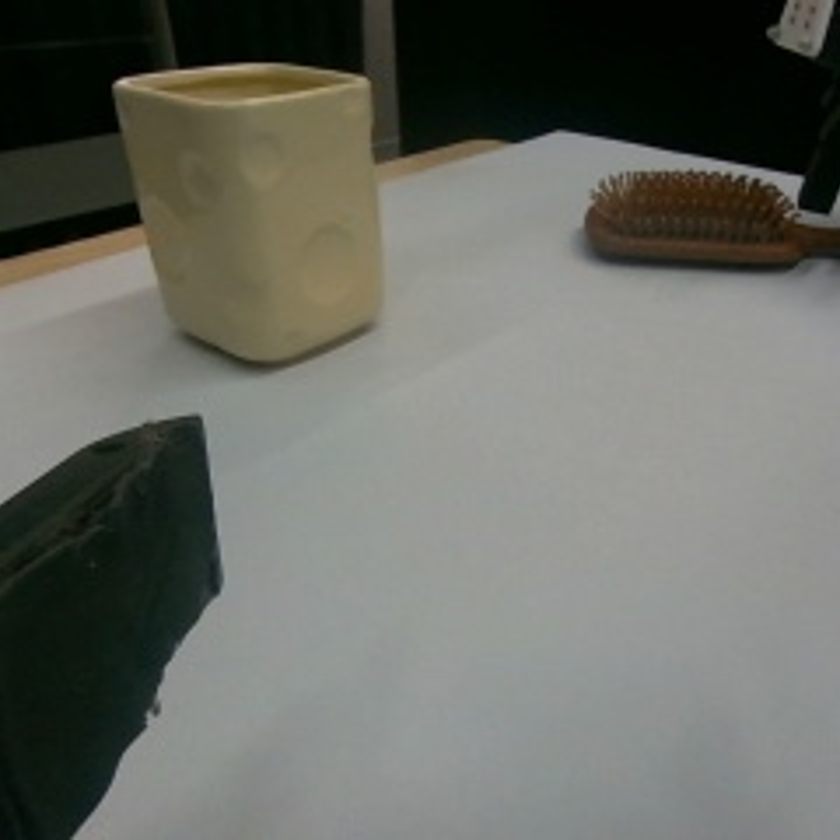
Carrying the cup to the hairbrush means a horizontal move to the right in the frame.
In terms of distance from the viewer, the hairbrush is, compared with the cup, farther.
